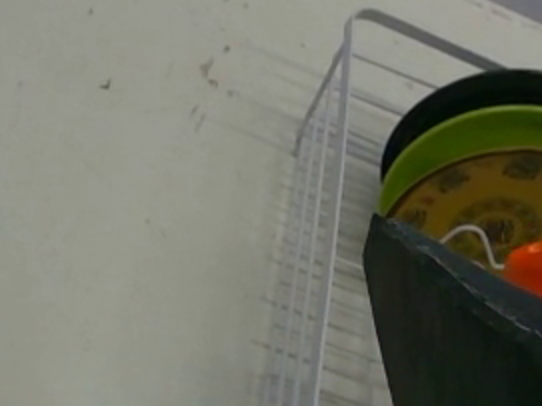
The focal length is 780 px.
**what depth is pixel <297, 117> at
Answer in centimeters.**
58.7

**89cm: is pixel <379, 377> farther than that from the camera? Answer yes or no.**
No.

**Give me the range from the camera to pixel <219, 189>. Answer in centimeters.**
52.2

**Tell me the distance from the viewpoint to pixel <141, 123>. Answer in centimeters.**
52.2

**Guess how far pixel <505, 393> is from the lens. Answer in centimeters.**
9.8

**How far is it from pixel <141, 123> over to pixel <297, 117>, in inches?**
4.9

